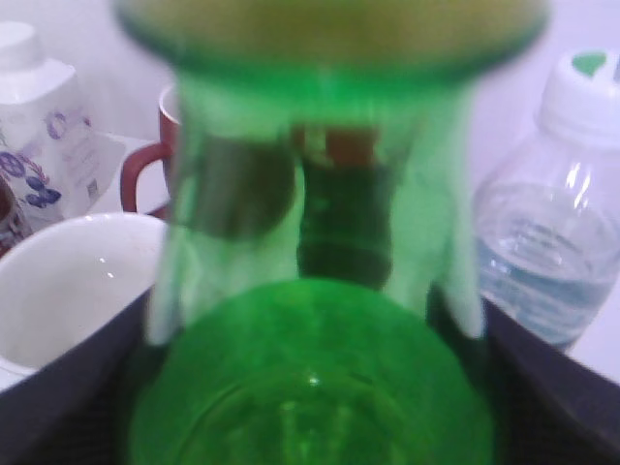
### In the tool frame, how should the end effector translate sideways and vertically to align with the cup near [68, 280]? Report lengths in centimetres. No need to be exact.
The gripper should go 10 cm to the left and 4 cm down.

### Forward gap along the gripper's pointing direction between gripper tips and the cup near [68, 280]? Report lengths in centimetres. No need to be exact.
8 cm along the approach axis.

